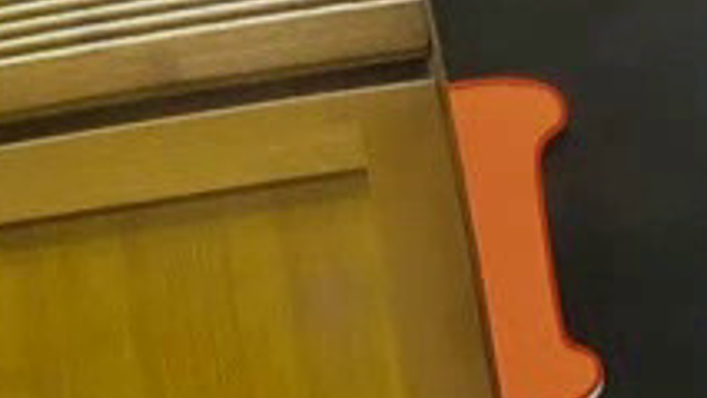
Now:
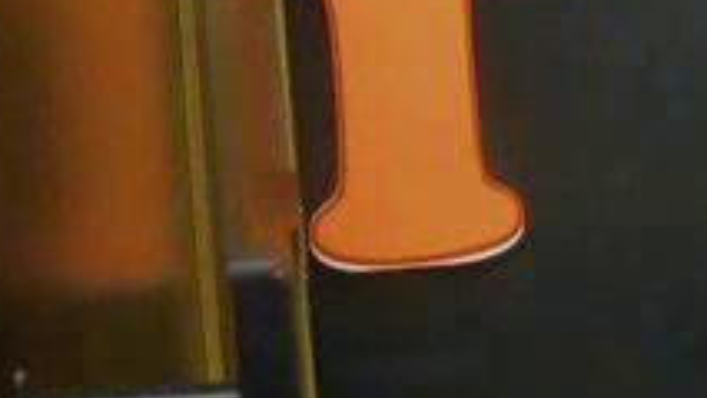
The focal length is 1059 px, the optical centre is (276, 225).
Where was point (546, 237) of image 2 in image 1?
[620, 388]
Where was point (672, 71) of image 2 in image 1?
out of view
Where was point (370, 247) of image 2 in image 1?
out of view
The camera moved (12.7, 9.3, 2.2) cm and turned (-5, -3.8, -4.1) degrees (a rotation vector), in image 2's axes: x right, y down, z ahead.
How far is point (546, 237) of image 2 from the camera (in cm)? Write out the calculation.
Same point in image 1: (620, 388)
Lens distortion: too large to triangulate
Depth by eye ≈ 82.5 cm
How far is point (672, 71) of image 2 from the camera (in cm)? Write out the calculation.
Same point in image 1: out of view, so can't triangulate
Depth by eye ≈ 81.0 cm
